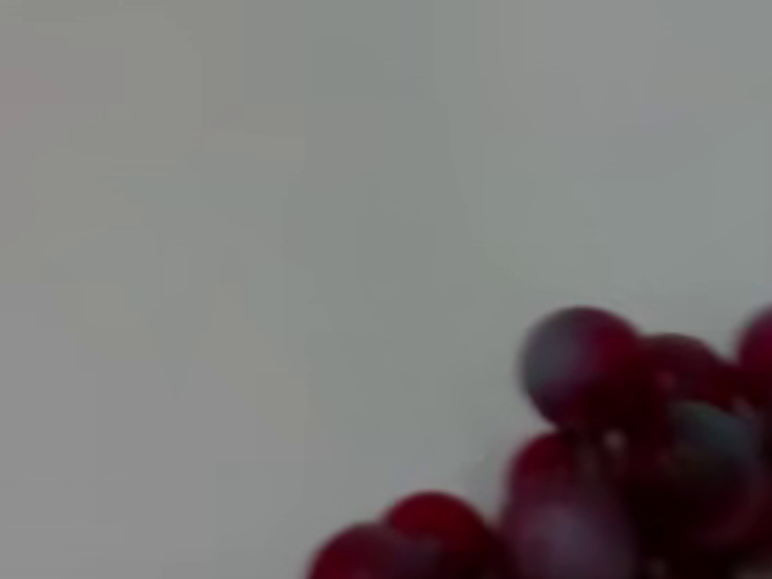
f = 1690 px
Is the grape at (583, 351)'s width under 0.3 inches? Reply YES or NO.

NO

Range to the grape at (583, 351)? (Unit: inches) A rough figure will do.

10

